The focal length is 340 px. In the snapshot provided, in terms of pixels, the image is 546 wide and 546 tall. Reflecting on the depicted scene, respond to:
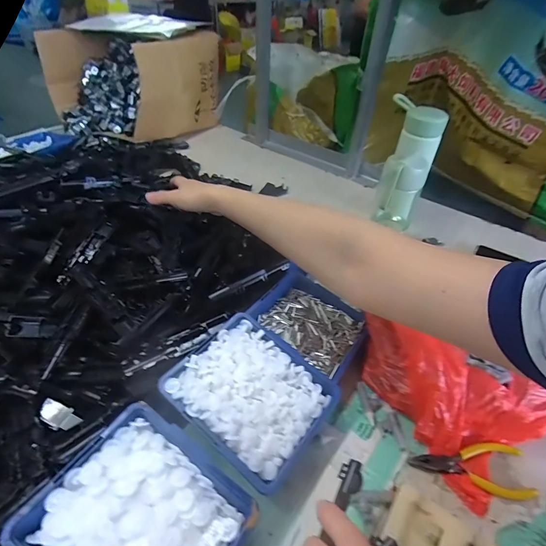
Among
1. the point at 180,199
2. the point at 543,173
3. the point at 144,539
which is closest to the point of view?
the point at 144,539

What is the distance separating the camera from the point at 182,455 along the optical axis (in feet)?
0.933

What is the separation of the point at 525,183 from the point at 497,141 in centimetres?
11.7

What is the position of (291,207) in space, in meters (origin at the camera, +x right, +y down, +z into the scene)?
(0.020, -0.069, 0.361)

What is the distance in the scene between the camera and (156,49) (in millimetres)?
690

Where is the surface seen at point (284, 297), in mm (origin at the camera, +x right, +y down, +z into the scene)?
(16, 31, 441)

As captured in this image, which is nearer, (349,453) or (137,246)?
(349,453)

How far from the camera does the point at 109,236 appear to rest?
48.3 cm

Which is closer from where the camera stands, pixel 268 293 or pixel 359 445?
pixel 359 445

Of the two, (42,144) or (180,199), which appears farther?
(42,144)

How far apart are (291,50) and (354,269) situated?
0.771 m

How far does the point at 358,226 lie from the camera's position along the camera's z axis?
1.014 ft

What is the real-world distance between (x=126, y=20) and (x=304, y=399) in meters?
0.999

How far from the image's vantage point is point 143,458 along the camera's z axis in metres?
0.275

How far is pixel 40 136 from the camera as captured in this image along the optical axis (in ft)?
2.527

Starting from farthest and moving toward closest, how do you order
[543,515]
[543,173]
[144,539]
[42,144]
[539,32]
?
1. [42,144]
2. [543,173]
3. [539,32]
4. [543,515]
5. [144,539]

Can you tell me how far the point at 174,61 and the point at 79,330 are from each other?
64.4 cm

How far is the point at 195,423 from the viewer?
30.2 centimetres

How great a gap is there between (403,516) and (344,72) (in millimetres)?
797

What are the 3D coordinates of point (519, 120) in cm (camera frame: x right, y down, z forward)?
(45.4, -28.1, 62.7)

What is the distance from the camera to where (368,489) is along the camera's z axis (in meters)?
0.315

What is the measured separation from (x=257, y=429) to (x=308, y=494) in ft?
0.259

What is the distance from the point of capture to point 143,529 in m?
0.250
